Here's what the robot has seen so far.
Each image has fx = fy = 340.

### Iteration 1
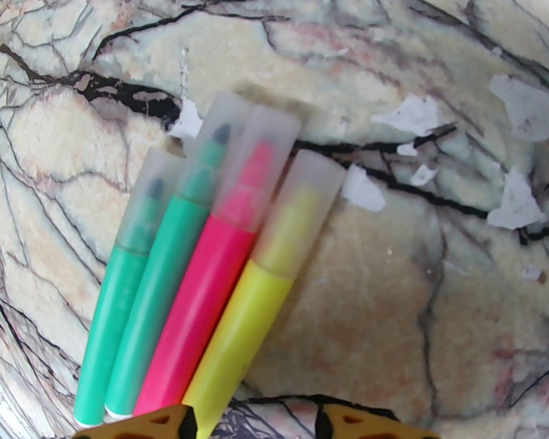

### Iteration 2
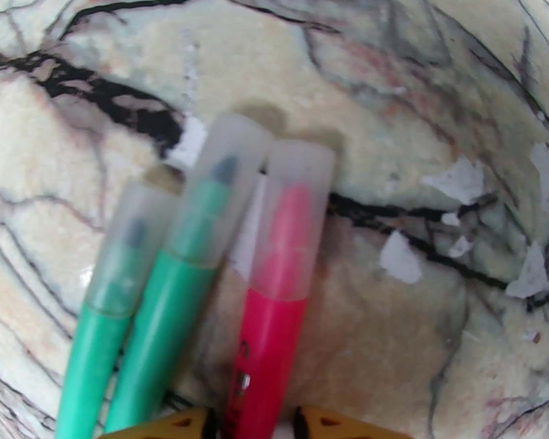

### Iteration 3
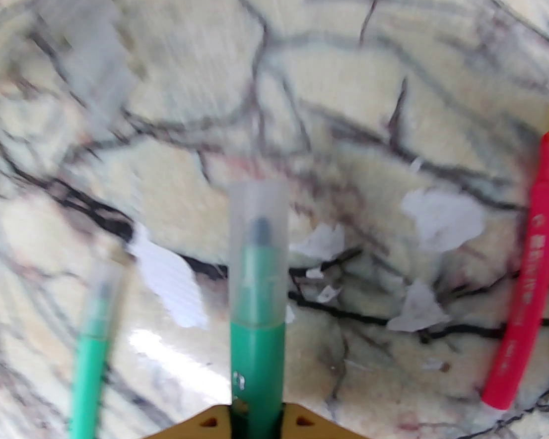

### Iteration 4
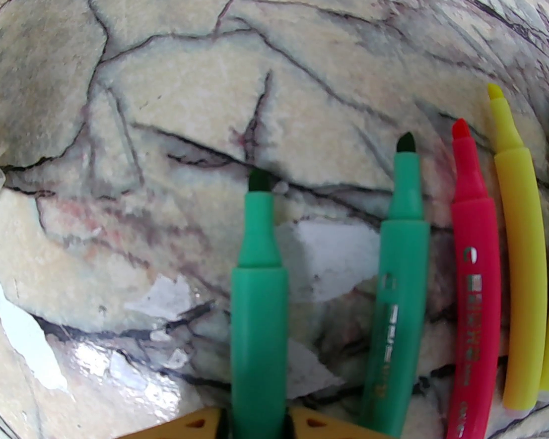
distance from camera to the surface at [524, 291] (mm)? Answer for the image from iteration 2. 87
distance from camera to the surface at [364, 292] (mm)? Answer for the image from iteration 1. 99
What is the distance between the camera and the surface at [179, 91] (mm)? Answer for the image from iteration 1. 113
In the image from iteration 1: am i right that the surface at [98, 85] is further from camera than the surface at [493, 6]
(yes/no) yes
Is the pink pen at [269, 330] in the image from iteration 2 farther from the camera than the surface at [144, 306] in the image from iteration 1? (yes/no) no
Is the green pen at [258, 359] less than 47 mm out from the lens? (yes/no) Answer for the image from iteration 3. no
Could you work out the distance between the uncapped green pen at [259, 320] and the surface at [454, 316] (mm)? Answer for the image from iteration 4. 65
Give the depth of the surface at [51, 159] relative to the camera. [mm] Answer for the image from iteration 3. 153
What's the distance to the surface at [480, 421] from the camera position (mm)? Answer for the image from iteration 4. 77
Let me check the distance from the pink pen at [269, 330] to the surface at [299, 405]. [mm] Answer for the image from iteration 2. 36
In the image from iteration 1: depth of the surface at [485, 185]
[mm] 90
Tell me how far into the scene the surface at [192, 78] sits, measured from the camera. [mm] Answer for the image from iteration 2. 83
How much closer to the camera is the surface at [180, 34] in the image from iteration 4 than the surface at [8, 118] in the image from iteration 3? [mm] 64
